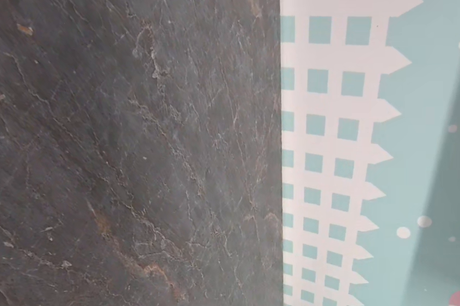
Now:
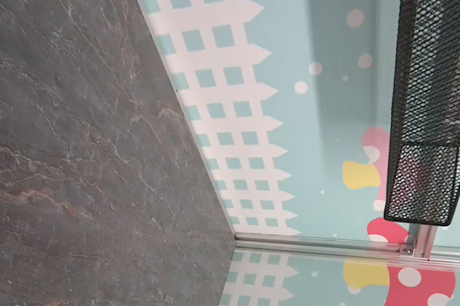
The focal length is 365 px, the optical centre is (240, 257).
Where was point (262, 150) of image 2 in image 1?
[342, 273]
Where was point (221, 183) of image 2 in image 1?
[288, 288]
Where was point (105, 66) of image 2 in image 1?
[243, 168]
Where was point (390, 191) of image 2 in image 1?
out of view
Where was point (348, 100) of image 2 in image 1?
[448, 259]
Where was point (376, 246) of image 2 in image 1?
out of view
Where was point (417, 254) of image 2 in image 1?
out of view
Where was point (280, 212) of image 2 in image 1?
out of view
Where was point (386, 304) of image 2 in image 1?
out of view
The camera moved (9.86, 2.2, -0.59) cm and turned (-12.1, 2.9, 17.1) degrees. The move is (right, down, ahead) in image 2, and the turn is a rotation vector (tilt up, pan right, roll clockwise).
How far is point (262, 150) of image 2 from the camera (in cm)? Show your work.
Same point in image 1: (342, 273)
Lens distortion: small, but non-square pixels can throw off triangulation
Depth by eye ≈ 70.8 cm
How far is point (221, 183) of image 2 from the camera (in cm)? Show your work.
Same point in image 1: (288, 288)
Lens distortion: small, but non-square pixels can throw off triangulation
Depth by eye ≈ 81.4 cm
